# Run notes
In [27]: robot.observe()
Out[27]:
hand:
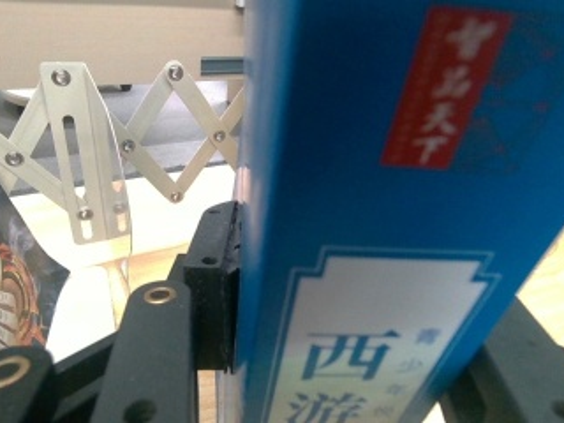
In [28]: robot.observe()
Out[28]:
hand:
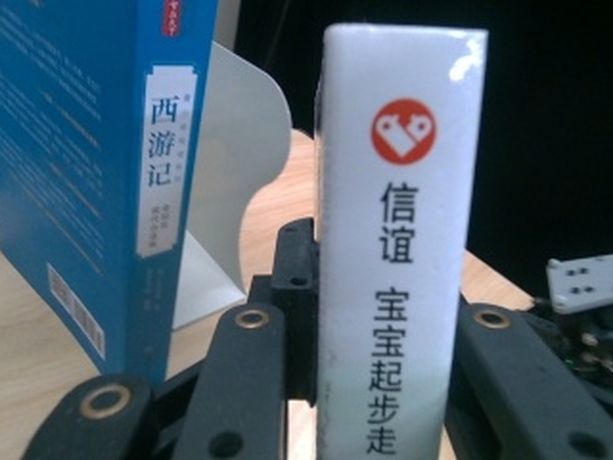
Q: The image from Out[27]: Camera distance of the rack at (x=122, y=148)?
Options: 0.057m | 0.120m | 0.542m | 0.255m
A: 0.255m
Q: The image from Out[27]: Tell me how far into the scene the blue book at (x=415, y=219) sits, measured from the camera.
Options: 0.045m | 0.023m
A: 0.045m
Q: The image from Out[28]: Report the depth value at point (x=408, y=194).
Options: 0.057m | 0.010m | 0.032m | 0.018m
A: 0.057m
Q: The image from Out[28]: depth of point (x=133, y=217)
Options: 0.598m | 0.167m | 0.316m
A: 0.167m
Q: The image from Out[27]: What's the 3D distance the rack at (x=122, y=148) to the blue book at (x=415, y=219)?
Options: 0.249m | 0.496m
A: 0.249m
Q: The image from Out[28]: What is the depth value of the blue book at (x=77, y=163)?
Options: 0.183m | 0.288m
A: 0.183m
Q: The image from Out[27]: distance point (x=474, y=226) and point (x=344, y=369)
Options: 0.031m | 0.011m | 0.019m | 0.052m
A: 0.031m
